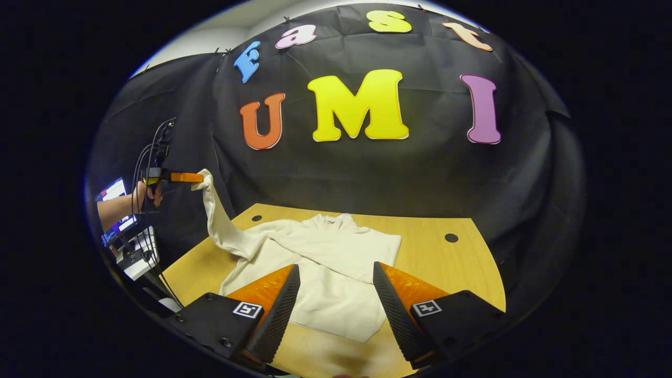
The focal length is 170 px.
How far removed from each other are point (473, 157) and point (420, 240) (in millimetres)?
406

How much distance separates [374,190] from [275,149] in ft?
1.627

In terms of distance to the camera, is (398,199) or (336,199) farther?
(336,199)

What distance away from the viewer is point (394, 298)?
8.5 centimetres

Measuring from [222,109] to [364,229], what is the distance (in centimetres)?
105.9

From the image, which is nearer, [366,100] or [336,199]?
[366,100]

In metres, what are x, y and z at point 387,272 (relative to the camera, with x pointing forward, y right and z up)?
(0.123, 0.042, -0.076)

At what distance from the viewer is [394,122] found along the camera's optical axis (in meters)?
0.518

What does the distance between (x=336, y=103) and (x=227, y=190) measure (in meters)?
0.927

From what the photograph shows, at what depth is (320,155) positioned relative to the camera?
2.241 feet

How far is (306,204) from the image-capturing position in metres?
0.830

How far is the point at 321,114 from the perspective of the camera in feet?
1.964

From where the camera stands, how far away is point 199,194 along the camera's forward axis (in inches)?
31.61

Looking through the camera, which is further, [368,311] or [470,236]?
[470,236]

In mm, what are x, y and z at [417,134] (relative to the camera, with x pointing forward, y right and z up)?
(506, 281, 234)

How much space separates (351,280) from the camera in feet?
1.285

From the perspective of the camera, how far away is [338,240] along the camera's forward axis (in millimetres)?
578

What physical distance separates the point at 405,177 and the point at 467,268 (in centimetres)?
43.7

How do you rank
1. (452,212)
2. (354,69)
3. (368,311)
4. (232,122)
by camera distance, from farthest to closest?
(232,122), (452,212), (354,69), (368,311)

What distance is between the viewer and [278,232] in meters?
0.642

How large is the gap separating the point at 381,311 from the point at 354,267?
17.9 cm

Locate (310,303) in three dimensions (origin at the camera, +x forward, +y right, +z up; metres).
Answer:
(0.316, -0.062, -0.296)

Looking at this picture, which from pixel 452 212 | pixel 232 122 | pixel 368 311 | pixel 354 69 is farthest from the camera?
pixel 232 122
